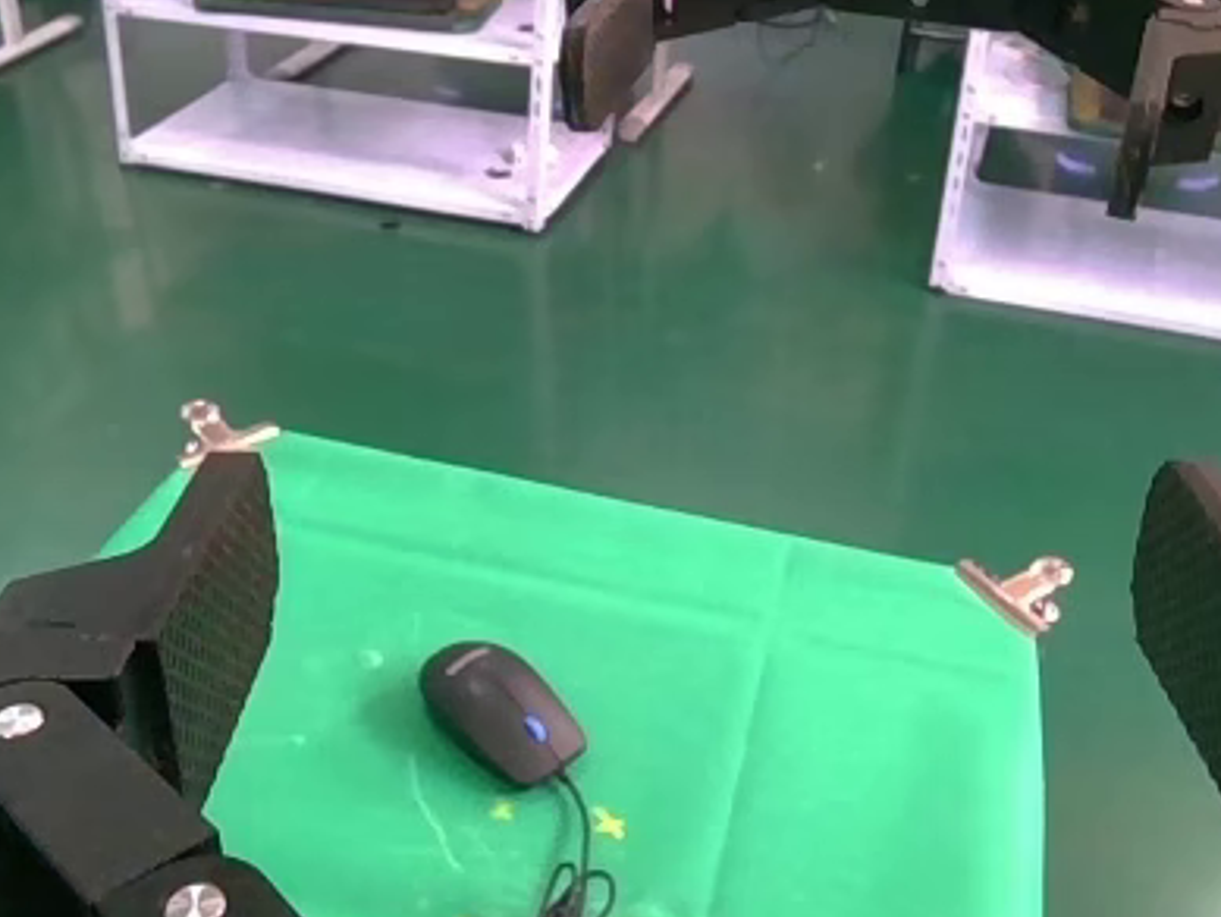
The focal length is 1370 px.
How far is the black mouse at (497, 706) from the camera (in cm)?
78.8
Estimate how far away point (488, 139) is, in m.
3.357
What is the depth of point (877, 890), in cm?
68.8
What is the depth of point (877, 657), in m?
0.831
